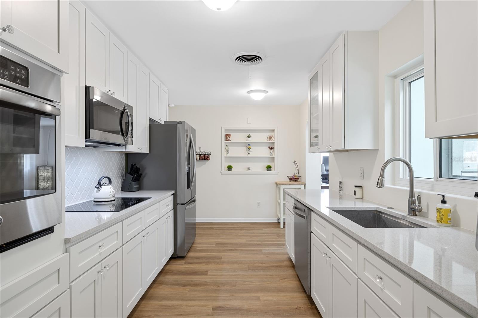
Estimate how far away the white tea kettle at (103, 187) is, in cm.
240.0
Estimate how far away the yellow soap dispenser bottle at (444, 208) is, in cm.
153.2
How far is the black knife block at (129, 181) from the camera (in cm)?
328.9
